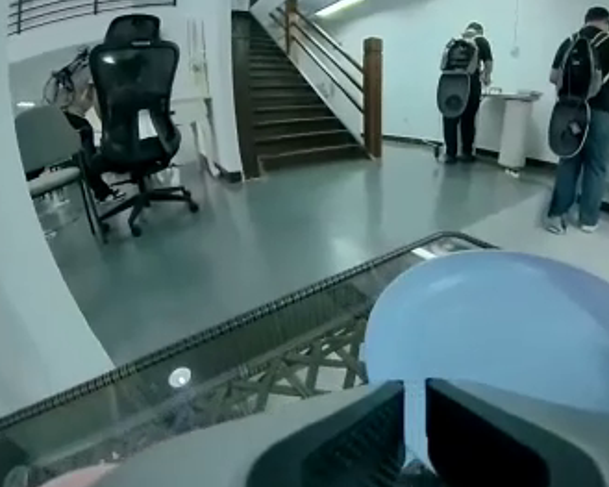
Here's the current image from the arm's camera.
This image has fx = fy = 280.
* **the spot at (x=445, y=93) range from camera:** 7.4 ft
* **the spot at (x=515, y=182) camera depth:** 6.2 ft
* **the spot at (x=398, y=21) camera depth:** 9.8 ft
* **Euclidean the spot at (x=515, y=182)–the spot at (x=398, y=21):** 8.9 ft
* **camera-to-spot at (x=435, y=137) distance:** 10.5 ft
* **farther of the spot at (x=360, y=304) and the spot at (x=563, y=197):** the spot at (x=563, y=197)
